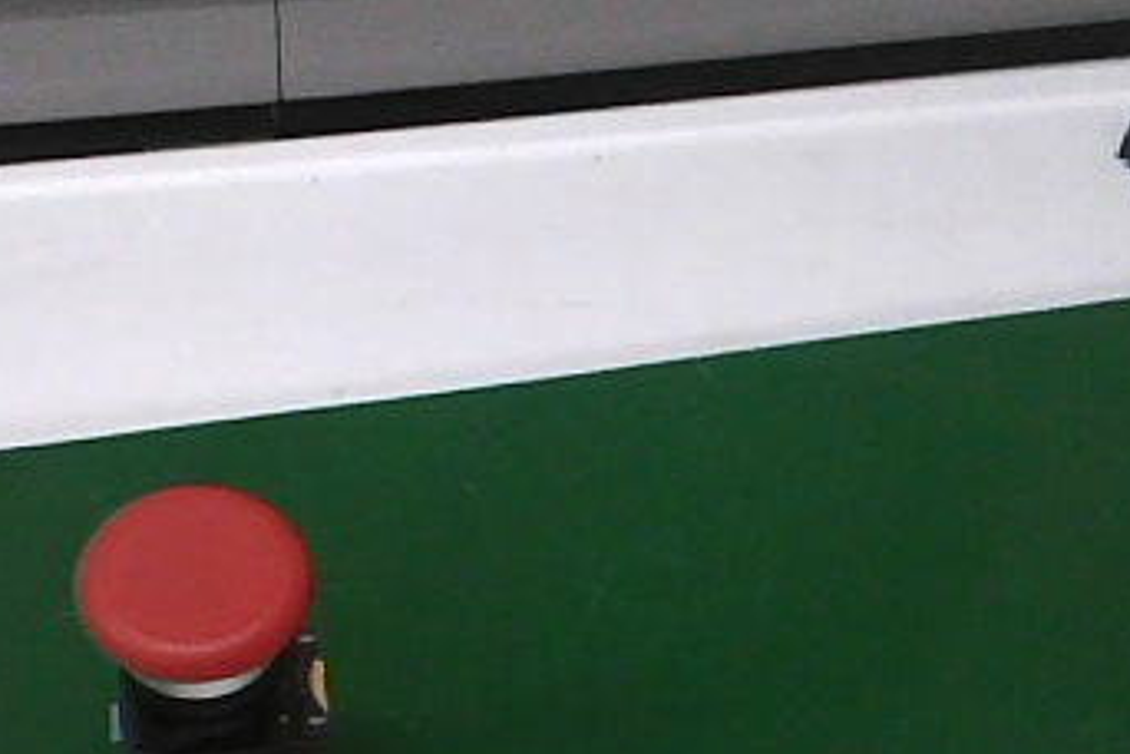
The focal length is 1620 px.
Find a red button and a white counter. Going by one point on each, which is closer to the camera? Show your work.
Red button: at (196, 590), depth ~ 26.0 cm
White counter: at (338, 259), depth ~ 51.0 cm
Compare the depths: 26.0 < 51.0
Answer: red button
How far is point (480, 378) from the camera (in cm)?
48.4
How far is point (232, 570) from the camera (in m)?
0.263
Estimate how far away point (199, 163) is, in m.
0.534
